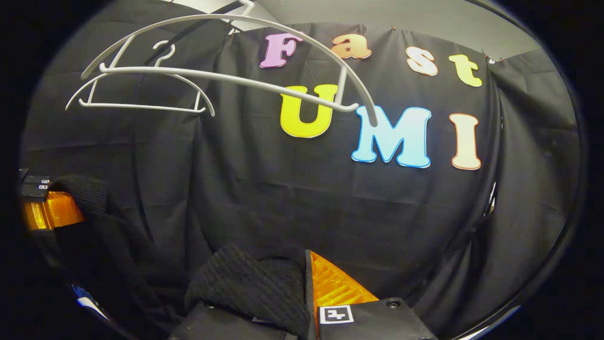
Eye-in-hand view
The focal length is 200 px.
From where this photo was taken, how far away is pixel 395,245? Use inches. Around 27.0 in
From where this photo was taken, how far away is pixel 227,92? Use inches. Around 37.2 in
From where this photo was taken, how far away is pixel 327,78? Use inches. Around 33.2 in
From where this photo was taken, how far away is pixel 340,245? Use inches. Around 29.5 in
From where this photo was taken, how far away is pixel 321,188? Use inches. Around 31.4 in
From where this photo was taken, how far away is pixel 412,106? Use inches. Around 27.9 in
